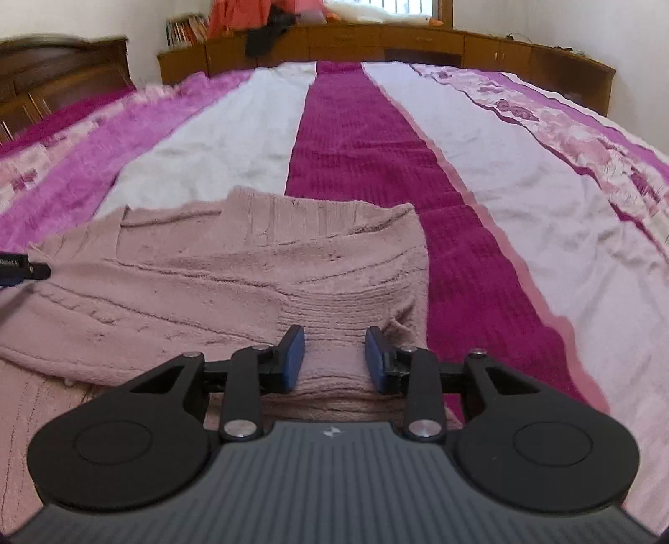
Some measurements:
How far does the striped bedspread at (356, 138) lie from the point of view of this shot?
around 40.6 centimeters

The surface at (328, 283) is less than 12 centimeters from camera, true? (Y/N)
N

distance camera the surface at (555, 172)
around 31.4 centimeters

